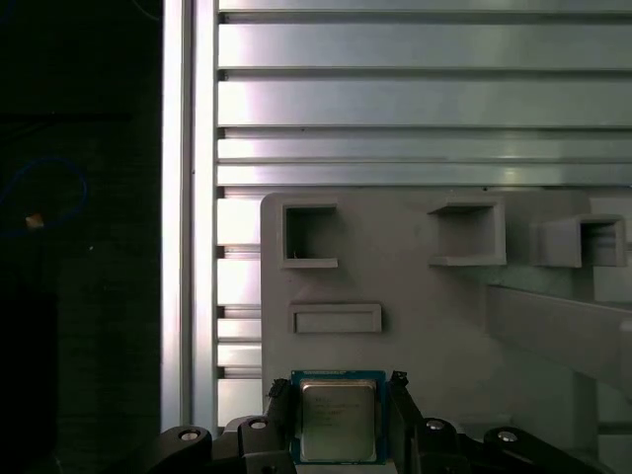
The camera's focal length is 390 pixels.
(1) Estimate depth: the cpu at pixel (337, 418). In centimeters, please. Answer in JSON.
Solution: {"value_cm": 14.9}
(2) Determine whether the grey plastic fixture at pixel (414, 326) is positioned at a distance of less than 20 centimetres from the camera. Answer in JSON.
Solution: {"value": false}
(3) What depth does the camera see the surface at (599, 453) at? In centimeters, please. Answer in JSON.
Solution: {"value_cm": 26.0}
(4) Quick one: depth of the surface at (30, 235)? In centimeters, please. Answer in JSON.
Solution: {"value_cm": 112.4}
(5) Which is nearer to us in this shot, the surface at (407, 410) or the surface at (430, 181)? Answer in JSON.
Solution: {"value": "surface at (407, 410)"}
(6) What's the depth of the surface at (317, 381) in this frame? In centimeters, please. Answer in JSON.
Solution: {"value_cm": 15.1}
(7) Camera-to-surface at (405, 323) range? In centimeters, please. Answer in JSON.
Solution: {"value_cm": 25.3}
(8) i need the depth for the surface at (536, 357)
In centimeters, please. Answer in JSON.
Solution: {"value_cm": 25.3}
